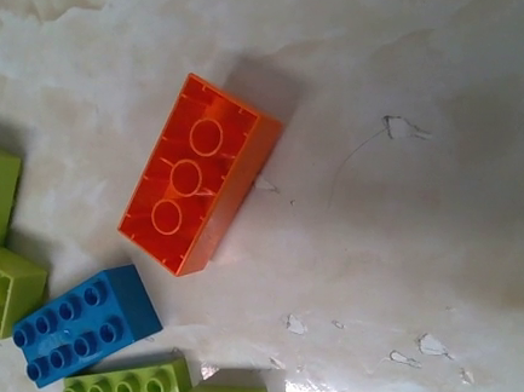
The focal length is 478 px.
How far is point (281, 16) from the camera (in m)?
0.168
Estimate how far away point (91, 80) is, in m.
0.206
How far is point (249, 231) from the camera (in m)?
0.181
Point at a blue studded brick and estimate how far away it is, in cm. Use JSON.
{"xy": [86, 325], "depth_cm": 19.7}
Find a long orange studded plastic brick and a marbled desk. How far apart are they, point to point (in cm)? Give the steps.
Long orange studded plastic brick: at (201, 174), depth ~ 16.4 cm
Marbled desk: at (441, 103), depth ~ 14.9 cm
Gap in the image plane ~ 7.9 cm
Depth gap = 16.4 - 14.9 = 1.5 cm
Distance = sqrt(gap in the image plane**2 + depth gap**2) = sqrt(7.9**2 + 1.5**2) = 8.0 cm
